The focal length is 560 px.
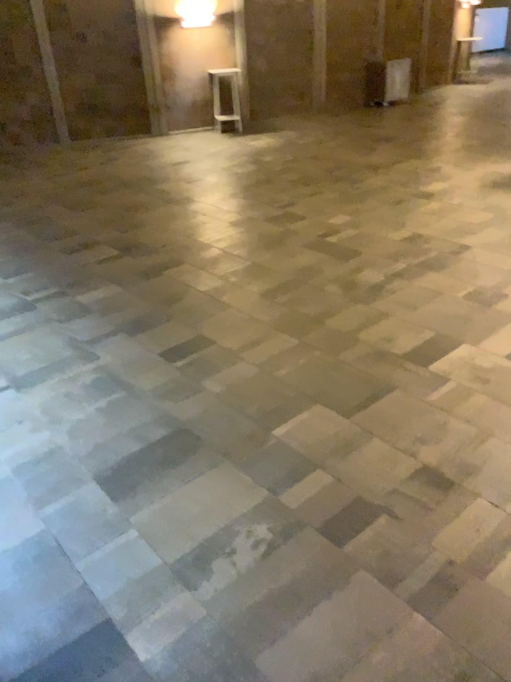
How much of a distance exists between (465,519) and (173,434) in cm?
159

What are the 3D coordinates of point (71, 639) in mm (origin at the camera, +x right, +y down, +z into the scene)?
(-695, 1164, 2143)

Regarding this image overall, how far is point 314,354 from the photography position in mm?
3879

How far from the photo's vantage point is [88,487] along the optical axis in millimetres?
2861

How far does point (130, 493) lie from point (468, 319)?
2.75 meters

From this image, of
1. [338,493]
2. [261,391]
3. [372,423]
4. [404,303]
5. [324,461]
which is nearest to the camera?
[338,493]

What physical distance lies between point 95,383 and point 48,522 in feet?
3.87

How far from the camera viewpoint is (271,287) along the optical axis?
191 inches

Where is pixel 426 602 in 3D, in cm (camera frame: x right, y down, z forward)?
(67, 105, 219)

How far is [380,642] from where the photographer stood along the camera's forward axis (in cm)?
206

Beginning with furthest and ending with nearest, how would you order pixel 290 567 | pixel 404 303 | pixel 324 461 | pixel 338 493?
pixel 404 303, pixel 324 461, pixel 338 493, pixel 290 567

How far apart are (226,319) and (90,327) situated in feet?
3.49

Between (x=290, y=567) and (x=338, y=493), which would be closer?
(x=290, y=567)

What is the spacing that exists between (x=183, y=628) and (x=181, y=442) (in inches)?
44.2

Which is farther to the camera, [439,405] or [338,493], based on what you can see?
[439,405]

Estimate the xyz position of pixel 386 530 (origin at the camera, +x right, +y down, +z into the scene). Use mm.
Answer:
(589, 879, 2518)

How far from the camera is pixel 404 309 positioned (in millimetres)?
4383

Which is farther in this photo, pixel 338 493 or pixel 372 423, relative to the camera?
pixel 372 423

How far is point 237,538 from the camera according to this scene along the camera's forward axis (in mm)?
2529

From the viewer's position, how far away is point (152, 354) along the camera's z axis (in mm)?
3994

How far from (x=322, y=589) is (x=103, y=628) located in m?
0.87

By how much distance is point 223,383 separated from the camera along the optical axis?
11.9ft

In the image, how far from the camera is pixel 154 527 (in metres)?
2.61
